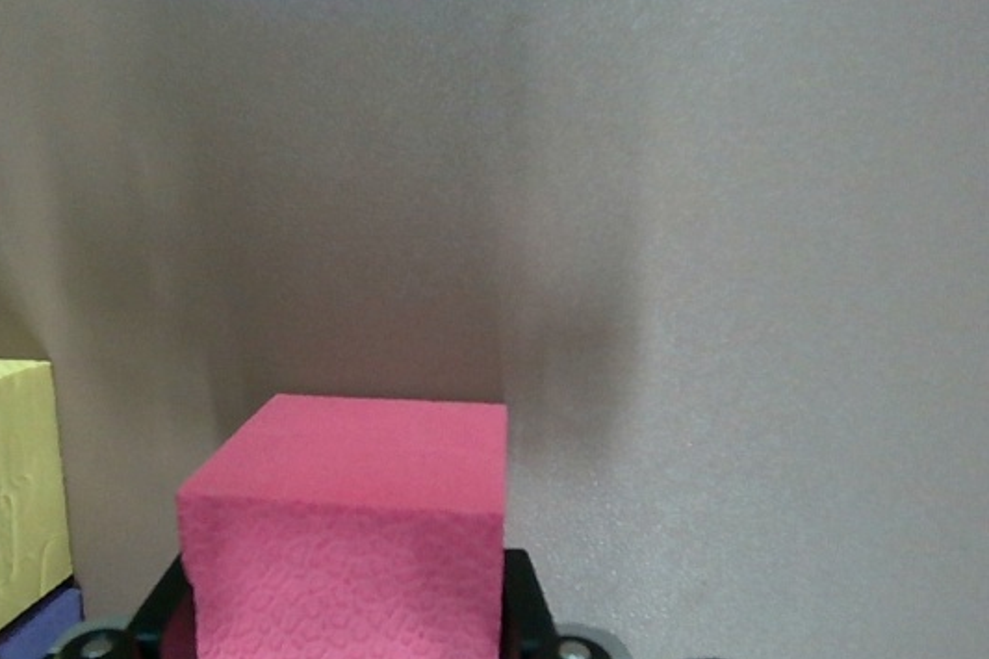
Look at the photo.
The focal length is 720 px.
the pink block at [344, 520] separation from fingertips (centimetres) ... 4.8
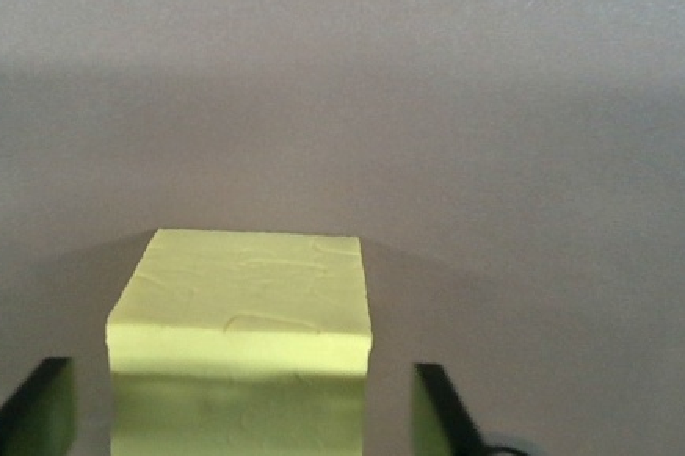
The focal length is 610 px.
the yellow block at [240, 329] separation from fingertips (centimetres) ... 3.8
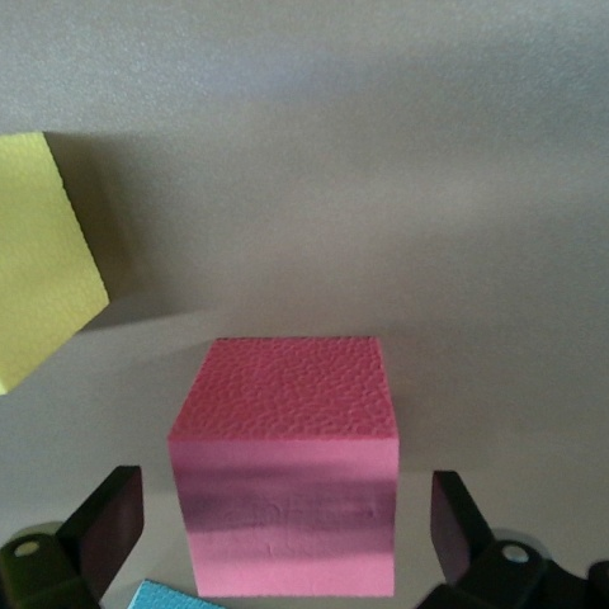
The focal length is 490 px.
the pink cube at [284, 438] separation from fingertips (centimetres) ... 4.9
